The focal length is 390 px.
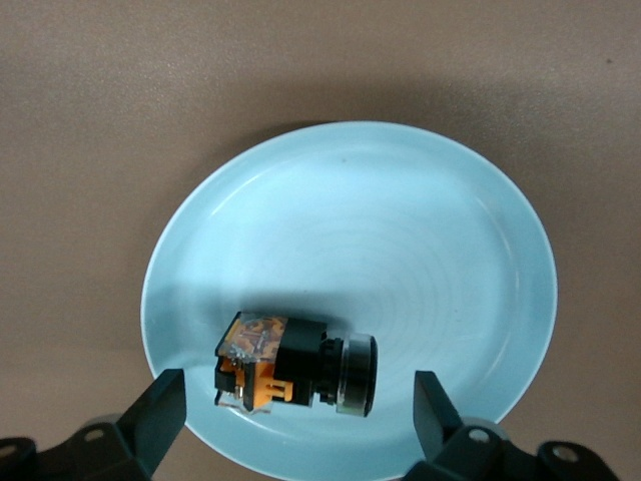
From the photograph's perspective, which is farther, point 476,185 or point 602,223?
point 602,223

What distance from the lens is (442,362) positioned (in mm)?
204

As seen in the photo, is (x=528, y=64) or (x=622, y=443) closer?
(x=528, y=64)

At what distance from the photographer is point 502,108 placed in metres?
0.166

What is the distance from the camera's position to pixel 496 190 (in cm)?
16.3

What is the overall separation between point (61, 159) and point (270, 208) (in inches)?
3.49

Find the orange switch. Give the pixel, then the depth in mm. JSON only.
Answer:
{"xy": [296, 364], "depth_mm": 161}

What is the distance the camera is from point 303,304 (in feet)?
0.619

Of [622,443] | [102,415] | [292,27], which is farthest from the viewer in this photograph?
[622,443]

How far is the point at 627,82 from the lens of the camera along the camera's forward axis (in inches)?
6.51

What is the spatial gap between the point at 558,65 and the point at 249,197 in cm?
14.1

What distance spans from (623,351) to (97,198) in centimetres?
28.3

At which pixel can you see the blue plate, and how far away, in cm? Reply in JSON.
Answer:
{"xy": [401, 230], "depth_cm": 17.7}

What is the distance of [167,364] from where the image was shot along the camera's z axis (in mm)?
180

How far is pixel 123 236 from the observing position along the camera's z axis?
173 millimetres

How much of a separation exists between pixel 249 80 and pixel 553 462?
15.8 cm

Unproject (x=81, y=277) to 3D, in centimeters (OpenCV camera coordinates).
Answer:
(-11.2, 1.5, 17.8)

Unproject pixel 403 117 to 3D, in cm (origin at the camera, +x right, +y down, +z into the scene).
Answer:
(3.4, -5.4, 16.4)

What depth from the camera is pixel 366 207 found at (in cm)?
17.2
